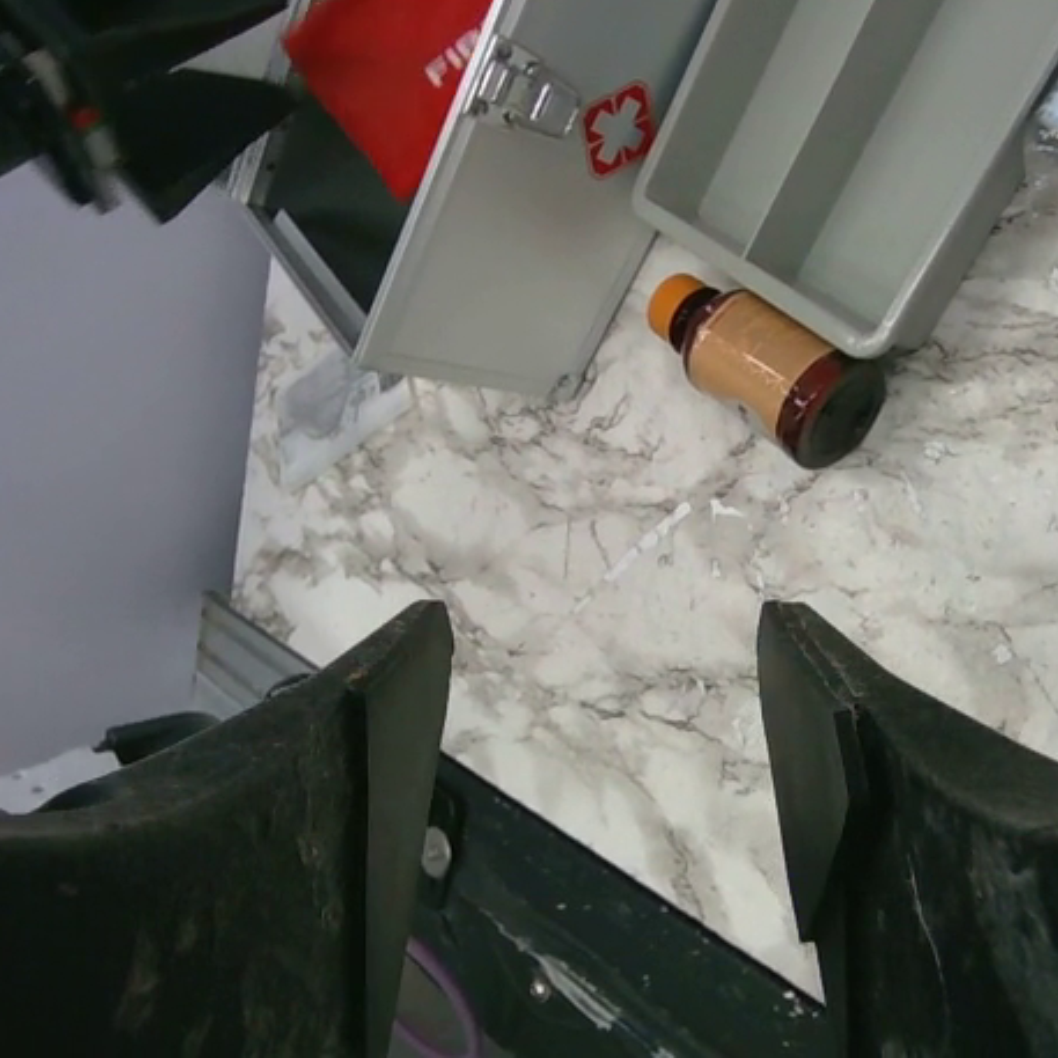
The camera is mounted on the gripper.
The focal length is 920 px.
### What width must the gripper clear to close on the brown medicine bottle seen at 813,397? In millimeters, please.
about 36 millimeters

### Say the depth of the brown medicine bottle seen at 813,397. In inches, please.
about 12 inches

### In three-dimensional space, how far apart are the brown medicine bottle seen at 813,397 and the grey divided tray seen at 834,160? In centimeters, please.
about 10 centimeters

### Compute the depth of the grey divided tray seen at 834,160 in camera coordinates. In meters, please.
about 0.34 meters

